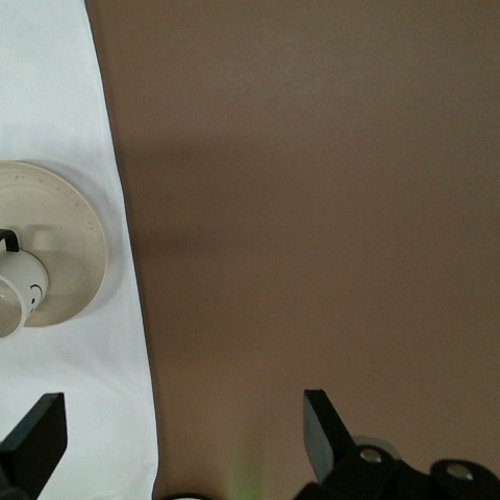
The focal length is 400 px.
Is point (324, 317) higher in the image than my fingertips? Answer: yes
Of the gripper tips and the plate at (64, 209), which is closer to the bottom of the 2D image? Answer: the gripper tips
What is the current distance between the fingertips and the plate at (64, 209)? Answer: 41.1 centimetres
